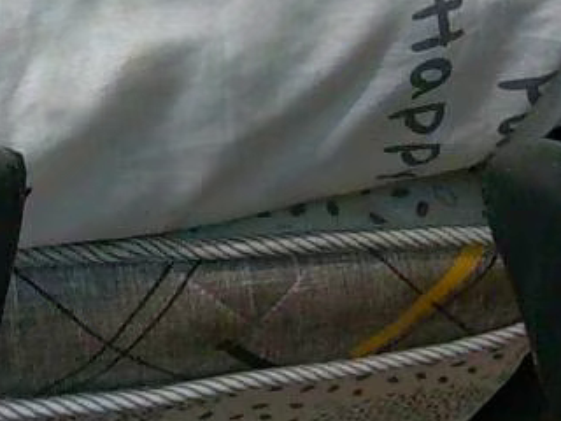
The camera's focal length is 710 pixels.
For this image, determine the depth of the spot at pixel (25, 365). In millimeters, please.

I'd say 285 mm.

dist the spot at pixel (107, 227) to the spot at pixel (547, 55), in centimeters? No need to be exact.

Approximately 16 cm.

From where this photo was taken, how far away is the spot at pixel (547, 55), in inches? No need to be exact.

Depth: 10 in.

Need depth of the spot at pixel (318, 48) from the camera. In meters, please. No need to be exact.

Around 0.23 m.

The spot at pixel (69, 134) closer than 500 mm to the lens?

Yep

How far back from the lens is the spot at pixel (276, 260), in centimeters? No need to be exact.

Its depth is about 29 cm.

